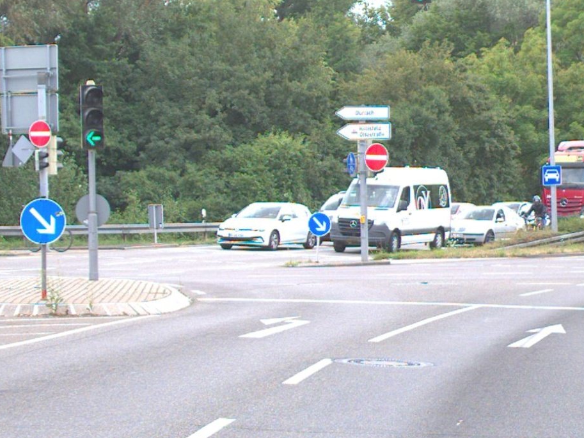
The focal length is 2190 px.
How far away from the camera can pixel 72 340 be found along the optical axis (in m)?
24.8

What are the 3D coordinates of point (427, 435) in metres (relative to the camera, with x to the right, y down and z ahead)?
(0.92, 1.46, 14.85)

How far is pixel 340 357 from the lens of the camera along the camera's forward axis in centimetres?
2240

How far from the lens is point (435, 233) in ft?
224

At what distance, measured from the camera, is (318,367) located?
20.9 m

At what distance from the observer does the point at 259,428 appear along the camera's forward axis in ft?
49.2

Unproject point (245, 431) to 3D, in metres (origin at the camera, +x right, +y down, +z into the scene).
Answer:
(-0.31, 1.43, 14.85)

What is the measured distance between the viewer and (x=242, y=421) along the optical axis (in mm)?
15427

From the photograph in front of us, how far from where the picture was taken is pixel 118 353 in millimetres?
22793

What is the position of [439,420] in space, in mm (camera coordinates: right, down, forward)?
(1072, 1462, 15962)

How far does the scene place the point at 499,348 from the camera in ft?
81.4

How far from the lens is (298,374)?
20.0 metres
